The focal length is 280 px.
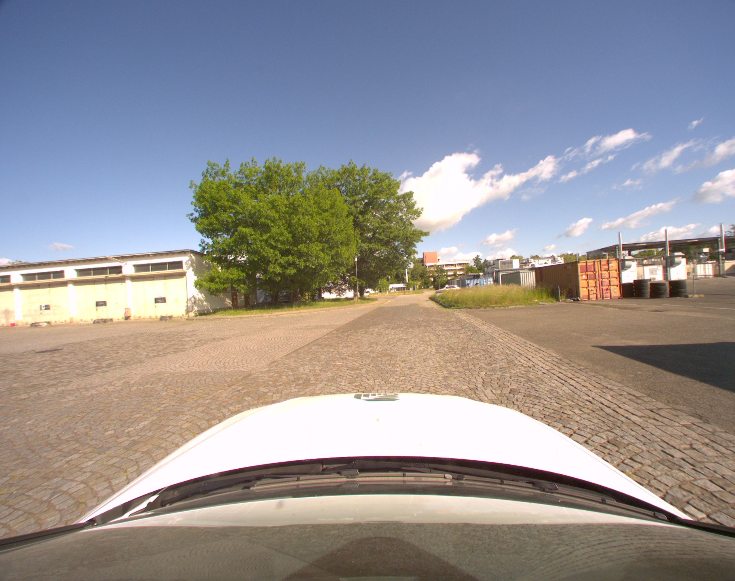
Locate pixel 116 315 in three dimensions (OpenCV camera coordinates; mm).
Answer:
(-22754, 2337, 24412)

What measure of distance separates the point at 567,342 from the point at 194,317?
2558cm

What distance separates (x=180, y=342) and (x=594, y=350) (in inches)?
500

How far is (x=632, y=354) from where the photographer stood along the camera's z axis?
528cm

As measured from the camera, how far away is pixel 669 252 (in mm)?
47785

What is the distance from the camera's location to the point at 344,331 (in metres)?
10.3

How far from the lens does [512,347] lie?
6596 mm

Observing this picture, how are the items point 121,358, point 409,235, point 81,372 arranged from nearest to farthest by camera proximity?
point 81,372 < point 121,358 < point 409,235

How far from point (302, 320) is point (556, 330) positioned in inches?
499

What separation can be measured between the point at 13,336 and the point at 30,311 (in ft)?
40.1

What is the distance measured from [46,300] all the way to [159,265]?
12334 millimetres

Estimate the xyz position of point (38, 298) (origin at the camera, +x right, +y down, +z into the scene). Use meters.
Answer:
(-31.15, 0.92, 25.65)

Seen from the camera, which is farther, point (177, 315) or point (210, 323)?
point (177, 315)

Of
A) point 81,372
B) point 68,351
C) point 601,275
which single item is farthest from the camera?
point 601,275

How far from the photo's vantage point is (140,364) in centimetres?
665

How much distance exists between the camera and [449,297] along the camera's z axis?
24946mm

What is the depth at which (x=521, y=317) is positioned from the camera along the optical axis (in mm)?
11549

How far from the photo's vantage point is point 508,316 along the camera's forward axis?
12.2 meters

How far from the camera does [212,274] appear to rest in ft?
84.2

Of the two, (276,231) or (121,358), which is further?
(276,231)

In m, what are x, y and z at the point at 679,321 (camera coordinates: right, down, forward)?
(9.18, 0.96, 8.23)

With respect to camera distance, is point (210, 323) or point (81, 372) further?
point (210, 323)

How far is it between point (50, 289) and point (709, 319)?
143 ft
